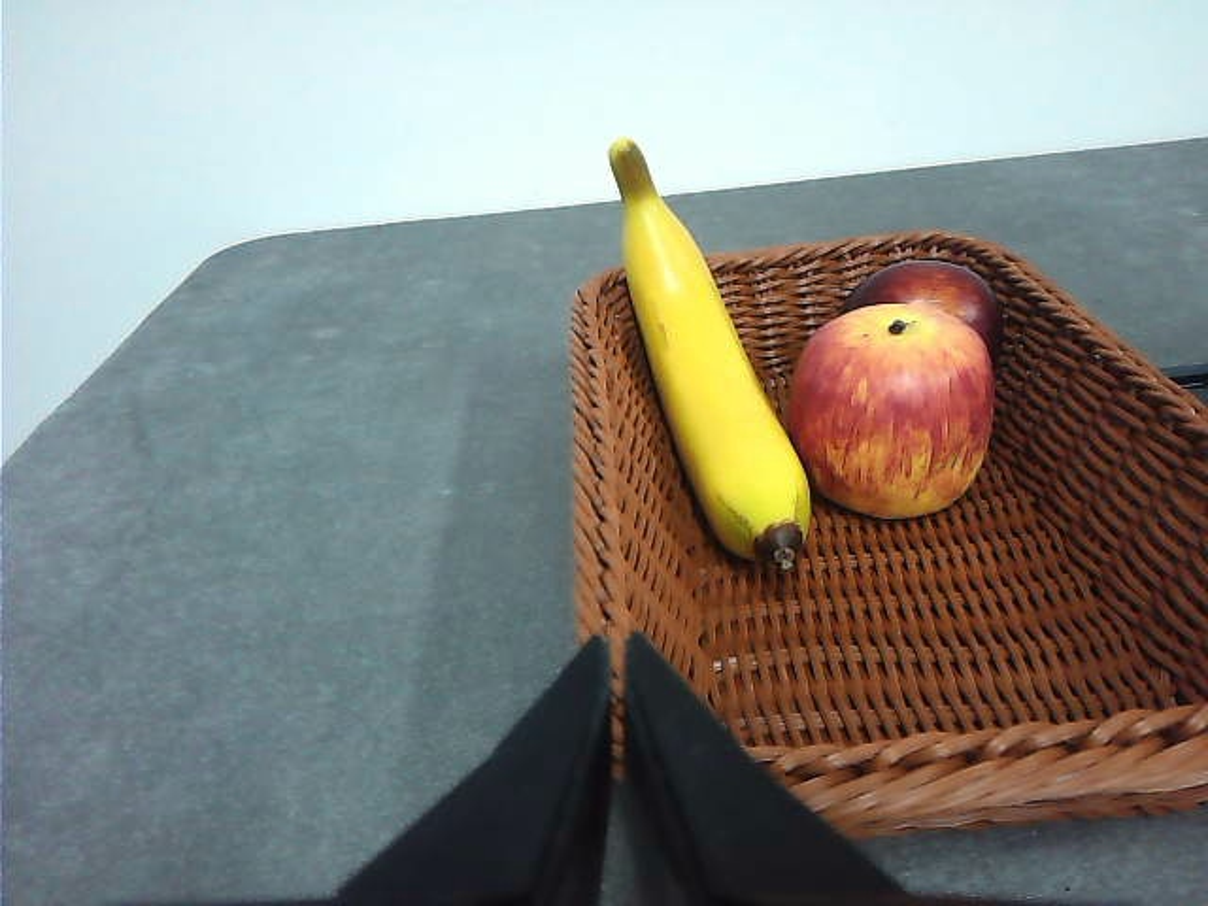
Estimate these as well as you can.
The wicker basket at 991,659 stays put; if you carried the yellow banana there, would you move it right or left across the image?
right
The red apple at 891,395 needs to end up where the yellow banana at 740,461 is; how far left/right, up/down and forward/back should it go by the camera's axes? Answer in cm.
left 4.9 centimeters, then down 2.2 centimeters, then forward 0.2 centimeters
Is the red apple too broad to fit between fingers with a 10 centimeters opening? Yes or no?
no
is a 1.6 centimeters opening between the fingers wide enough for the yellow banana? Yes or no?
no
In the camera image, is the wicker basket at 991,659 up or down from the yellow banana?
down
